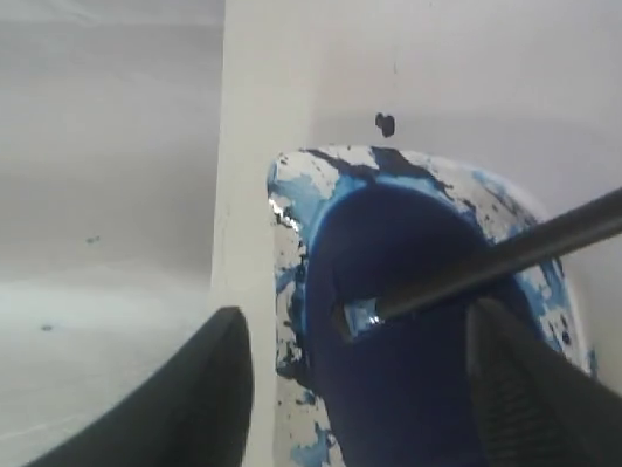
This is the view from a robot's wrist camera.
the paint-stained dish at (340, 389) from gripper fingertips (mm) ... 237
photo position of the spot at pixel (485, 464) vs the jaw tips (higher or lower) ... lower
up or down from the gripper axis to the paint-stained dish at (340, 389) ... down
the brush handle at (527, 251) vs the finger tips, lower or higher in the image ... higher
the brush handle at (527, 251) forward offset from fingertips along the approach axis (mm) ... 67
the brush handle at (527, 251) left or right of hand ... right
